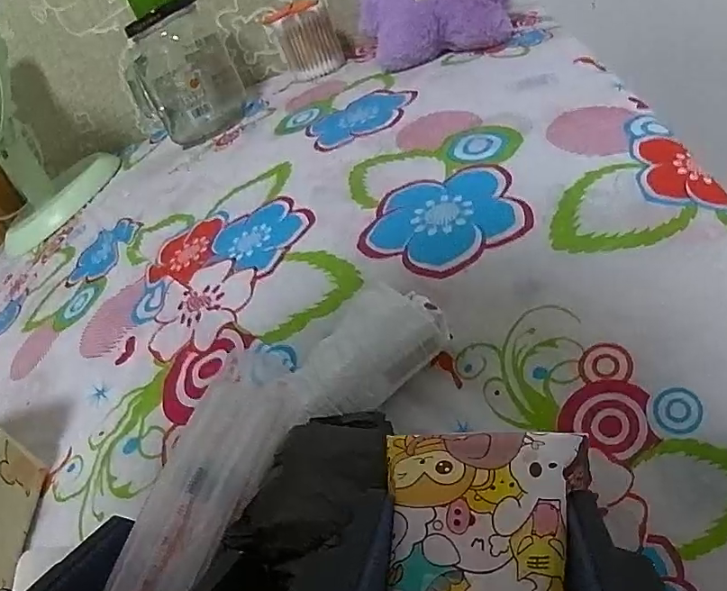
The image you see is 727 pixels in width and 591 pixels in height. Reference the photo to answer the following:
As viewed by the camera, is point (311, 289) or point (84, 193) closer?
point (311, 289)

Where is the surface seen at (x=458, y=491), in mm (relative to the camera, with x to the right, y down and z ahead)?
(20, 42, 113)

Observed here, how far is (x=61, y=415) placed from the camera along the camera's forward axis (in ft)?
0.872

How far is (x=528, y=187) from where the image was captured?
0.251 meters

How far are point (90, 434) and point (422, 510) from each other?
7.73 inches

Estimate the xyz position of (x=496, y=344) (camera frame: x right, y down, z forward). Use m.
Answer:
(0.045, 0.017, 0.185)

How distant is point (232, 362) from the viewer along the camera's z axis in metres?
0.229

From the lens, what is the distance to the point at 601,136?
0.267m

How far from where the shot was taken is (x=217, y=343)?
0.249 m

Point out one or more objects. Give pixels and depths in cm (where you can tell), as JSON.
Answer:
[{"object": "yellow cartoon-print packet", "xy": [474, 562], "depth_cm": 10.1}, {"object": "crumpled black bag", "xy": [312, 490], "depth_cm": 14.0}, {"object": "clear packet", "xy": [204, 499]}]

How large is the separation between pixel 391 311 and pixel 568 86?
235 mm

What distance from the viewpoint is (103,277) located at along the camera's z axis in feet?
1.218

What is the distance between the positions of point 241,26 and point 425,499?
604 mm

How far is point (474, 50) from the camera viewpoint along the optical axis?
0.444 metres

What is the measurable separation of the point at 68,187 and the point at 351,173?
0.411m

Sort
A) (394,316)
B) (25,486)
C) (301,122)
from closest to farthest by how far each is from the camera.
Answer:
1. (394,316)
2. (25,486)
3. (301,122)

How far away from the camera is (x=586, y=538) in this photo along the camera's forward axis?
90 millimetres

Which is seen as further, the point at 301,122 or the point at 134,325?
the point at 301,122
